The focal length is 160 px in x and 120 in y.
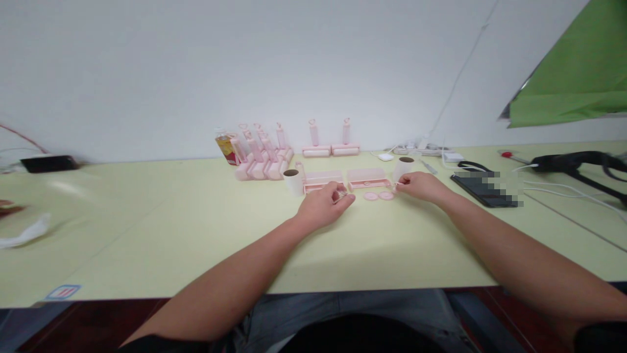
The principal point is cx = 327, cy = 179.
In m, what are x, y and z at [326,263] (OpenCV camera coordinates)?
(-0.001, 0.205, 0.292)

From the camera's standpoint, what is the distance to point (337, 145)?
656 millimetres

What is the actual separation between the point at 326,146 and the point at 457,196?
1.576 feet

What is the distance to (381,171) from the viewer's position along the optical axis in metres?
0.53

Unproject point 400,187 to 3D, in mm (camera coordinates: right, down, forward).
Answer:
(180, 29, 392)

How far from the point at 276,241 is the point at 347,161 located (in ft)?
1.48

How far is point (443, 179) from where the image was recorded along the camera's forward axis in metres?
0.50

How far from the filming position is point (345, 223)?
0.37 metres

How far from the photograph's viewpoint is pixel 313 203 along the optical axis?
28.4 cm

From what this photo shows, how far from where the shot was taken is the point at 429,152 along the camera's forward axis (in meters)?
0.65

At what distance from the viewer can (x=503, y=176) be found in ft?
1.69

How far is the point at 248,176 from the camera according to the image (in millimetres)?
528

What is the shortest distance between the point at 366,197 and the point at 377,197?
2.8 centimetres

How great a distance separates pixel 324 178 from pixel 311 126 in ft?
0.90

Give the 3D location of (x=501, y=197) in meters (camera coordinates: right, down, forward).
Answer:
(0.446, 0.063, 0.407)

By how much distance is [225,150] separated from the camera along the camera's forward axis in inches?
23.44
